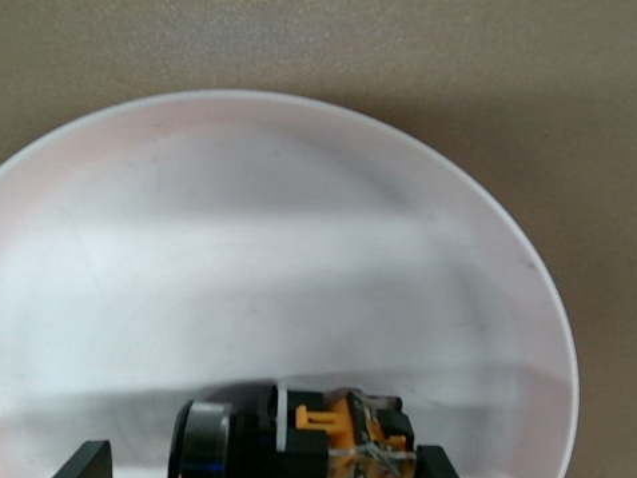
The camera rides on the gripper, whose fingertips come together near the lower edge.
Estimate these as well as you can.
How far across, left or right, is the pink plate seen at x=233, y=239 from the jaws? 0.009 meters to the left.
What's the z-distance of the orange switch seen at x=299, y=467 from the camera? Approximately 0.135 meters.
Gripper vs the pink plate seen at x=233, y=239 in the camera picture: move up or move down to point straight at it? Up.
